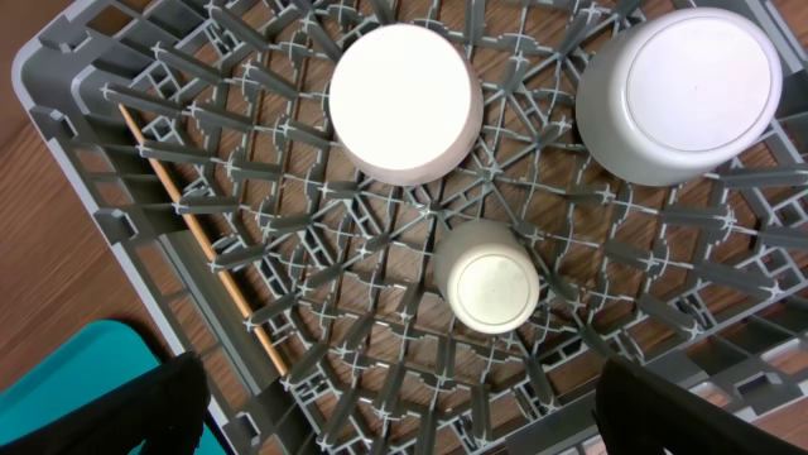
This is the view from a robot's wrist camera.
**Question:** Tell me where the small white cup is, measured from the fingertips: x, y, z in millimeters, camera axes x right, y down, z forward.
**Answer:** (54, 2, 159)

